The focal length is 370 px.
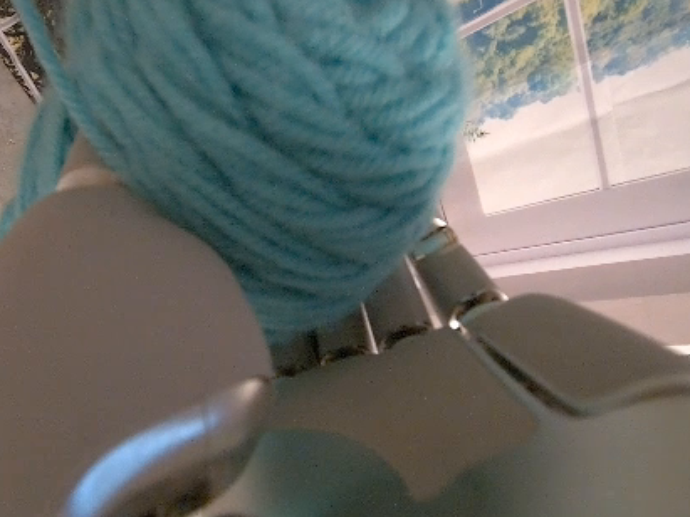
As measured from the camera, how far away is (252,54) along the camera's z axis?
6.5cm

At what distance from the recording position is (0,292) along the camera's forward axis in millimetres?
47

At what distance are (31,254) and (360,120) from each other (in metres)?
0.062

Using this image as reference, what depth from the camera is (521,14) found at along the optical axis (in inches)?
16.05

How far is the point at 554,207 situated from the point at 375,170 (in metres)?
0.468

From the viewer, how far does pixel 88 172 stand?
6.6 cm

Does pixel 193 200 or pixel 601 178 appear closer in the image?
pixel 193 200

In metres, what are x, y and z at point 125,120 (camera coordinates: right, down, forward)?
(-0.041, -0.024, 0.064)

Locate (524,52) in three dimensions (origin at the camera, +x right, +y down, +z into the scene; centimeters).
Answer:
(17.8, -19.3, 42.3)

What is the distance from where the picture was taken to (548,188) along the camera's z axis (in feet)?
1.565

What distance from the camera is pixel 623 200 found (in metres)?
0.460

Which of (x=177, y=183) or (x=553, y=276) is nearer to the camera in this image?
(x=177, y=183)

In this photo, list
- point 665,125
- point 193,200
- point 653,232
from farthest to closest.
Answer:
1. point 653,232
2. point 665,125
3. point 193,200

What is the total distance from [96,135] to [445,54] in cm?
7.2

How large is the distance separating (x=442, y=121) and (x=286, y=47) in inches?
1.46

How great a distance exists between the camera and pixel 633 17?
1.271ft

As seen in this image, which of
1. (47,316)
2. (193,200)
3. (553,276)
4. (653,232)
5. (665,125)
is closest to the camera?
(47,316)

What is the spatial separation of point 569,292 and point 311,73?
1.784 feet

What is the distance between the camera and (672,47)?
1.283ft

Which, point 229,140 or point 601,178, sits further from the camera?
point 601,178

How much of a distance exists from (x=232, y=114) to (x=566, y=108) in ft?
1.506

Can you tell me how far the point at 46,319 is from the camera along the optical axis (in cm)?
4.6

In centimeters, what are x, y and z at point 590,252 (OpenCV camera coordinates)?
(27.8, -0.6, 49.6)
